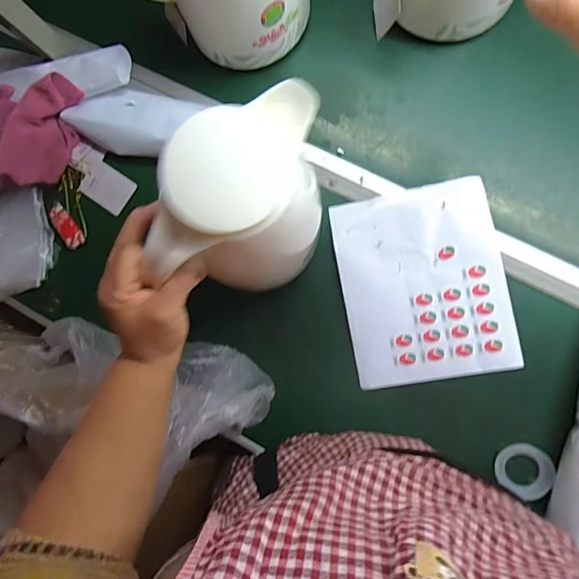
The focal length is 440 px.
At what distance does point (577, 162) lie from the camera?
1.706 ft

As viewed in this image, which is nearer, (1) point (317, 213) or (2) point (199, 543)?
(2) point (199, 543)

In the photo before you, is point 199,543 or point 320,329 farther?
point 320,329

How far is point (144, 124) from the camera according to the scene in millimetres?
555

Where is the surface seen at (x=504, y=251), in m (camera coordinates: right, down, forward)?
(0.254, -0.047, 0.530)

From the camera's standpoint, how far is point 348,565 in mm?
263

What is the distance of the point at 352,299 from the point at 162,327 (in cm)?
26.6

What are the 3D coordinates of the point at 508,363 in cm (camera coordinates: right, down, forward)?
(25.5, 8.5, 53.5)

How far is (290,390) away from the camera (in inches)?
24.07

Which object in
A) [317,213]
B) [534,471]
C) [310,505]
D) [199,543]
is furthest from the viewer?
[534,471]

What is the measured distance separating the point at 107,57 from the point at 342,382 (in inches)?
20.84

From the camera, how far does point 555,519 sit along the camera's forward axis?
0.505m

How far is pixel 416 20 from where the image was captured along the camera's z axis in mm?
500

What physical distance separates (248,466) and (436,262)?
1.101ft

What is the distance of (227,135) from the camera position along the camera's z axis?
0.304 meters

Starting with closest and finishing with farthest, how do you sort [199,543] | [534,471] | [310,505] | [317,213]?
[199,543] → [310,505] → [317,213] → [534,471]

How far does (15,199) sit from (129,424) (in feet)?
1.307

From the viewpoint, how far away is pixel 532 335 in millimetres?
533

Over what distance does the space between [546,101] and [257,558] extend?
0.559 metres

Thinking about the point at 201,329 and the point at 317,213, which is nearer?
the point at 317,213

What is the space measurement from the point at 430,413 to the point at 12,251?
592 millimetres

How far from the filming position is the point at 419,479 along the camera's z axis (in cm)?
37.6

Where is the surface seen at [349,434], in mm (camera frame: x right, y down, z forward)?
(67, 164, 519)
